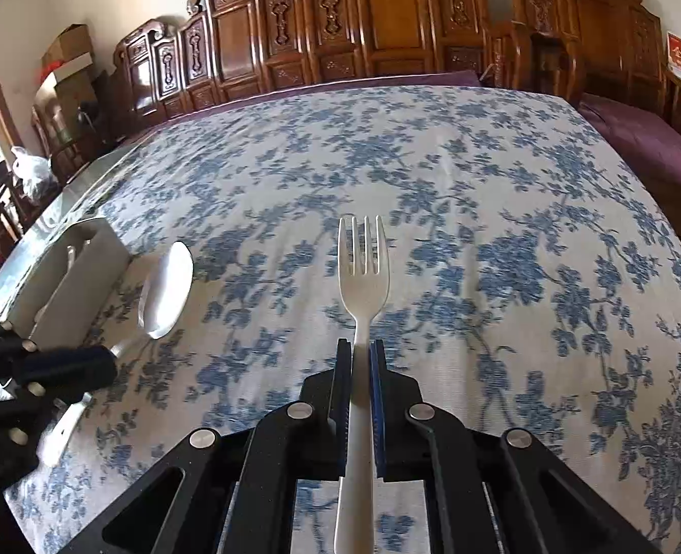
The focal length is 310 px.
> What's the depth to the white fork located at 363,293? Reply in plain English.
The white fork located at 363,293 is at a depth of 15.2 cm.
> Check which of the spot at 406,447 and the spot at 576,395 is farther from the camera. Reply in plain English.
Out of the spot at 406,447 and the spot at 576,395, the one further from the camera is the spot at 576,395.
> In terms of depth, which comes first from the camera: the spot at 138,82 or the spot at 447,353? Reply in plain English.
Of the spot at 138,82 and the spot at 447,353, the camera is closer to the spot at 447,353.
> If I'm looking through this camera, how far away is the spot at 323,180? Reply in plain English.
In this image, the depth of the spot at 323,180 is roughly 29.8 cm.
